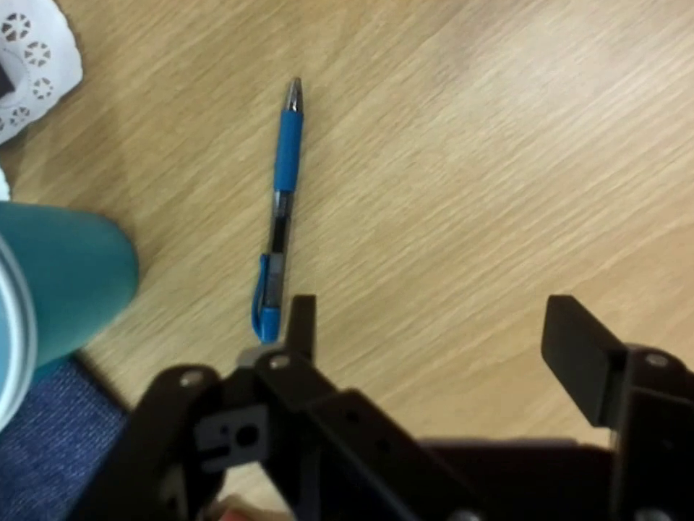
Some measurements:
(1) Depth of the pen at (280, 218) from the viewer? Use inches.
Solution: I'd say 10.2 inches.
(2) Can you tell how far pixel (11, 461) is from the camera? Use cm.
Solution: About 28.9 centimetres.
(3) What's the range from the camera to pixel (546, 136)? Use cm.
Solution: 25.5 centimetres from the camera.
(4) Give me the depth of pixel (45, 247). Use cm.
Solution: I'd estimate 19.3 centimetres.
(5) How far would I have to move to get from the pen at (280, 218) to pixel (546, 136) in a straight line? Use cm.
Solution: Around 13.3 centimetres.
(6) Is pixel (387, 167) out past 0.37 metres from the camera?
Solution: No.
